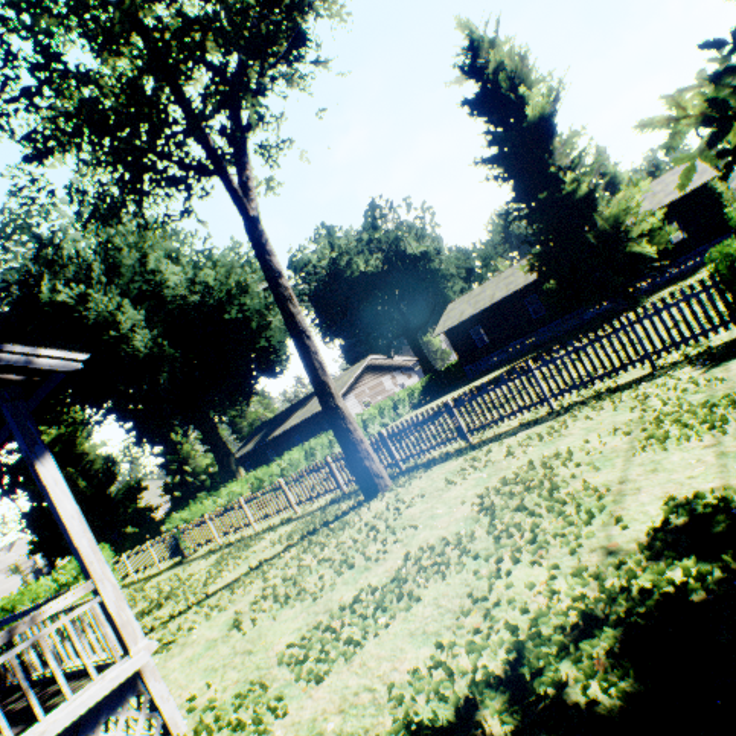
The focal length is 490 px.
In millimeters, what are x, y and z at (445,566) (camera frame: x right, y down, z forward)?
(1016, 2551, 6182)

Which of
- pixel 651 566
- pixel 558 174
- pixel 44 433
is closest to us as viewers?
pixel 651 566

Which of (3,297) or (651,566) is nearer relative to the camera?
(651,566)

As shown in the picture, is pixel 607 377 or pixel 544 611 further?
pixel 607 377

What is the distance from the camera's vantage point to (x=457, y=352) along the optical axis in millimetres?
40105

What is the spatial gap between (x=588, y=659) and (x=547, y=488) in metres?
3.73

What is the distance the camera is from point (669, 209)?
3023 cm

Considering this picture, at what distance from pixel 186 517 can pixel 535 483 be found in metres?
18.8

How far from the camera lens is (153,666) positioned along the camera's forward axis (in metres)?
5.80

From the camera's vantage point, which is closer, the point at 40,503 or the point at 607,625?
the point at 607,625

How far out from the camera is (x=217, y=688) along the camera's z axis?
6.44 meters

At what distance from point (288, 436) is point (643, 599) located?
43355mm

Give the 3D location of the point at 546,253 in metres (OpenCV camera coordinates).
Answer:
(11.89, -7.55, 31.73)

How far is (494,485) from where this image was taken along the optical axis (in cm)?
855

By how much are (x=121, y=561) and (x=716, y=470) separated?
27.1 m

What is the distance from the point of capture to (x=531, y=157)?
29.4 m

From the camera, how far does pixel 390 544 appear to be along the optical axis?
829 cm

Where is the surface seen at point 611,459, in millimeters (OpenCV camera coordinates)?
(3523, 1319, 6795)

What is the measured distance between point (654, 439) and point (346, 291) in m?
47.3

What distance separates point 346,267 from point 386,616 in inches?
1918

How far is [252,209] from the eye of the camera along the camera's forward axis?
1394 cm

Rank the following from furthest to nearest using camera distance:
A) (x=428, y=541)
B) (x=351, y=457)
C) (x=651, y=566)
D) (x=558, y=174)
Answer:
1. (x=558, y=174)
2. (x=351, y=457)
3. (x=428, y=541)
4. (x=651, y=566)

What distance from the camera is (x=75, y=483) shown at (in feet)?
176
